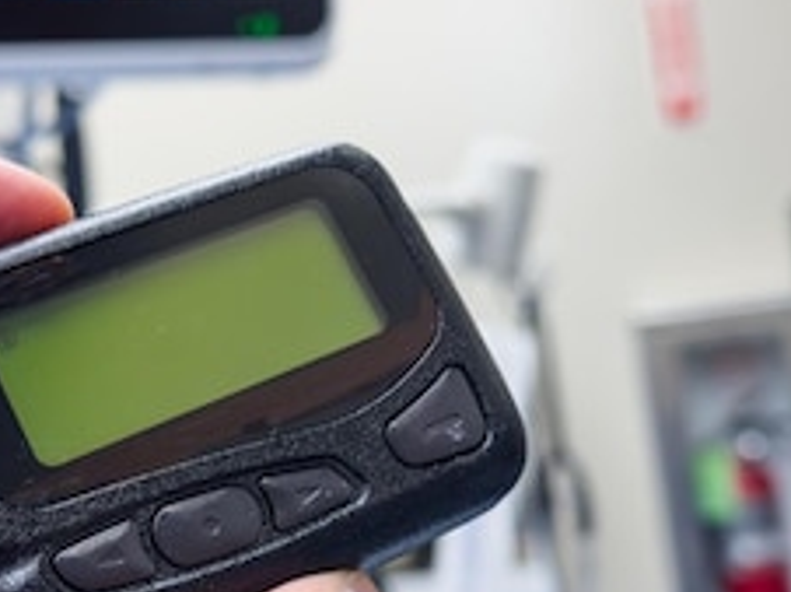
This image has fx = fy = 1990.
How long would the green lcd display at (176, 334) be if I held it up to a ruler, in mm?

46 mm.

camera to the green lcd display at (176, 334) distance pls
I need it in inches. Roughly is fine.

10 in.

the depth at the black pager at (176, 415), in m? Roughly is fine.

0.24 m.

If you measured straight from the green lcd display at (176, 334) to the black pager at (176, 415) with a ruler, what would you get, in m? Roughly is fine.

0.01 m.

